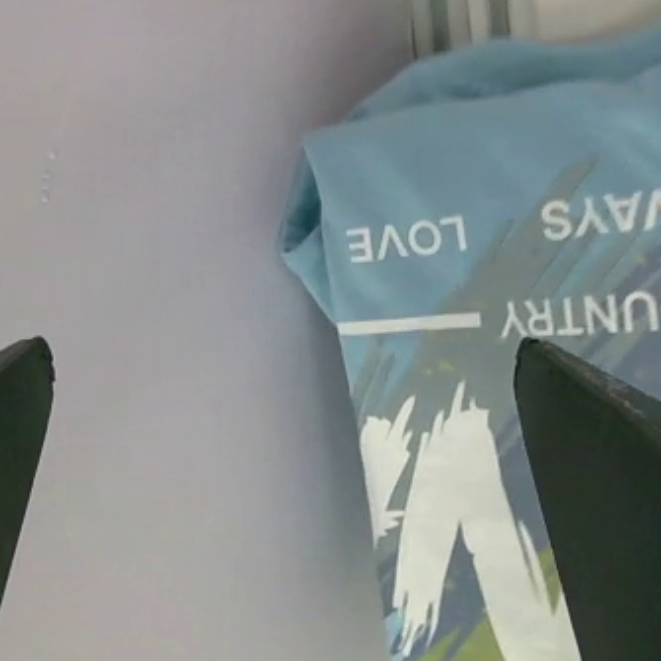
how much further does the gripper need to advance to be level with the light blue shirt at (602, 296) 2.6 in
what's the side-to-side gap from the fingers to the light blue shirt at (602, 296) right: 3.9 in
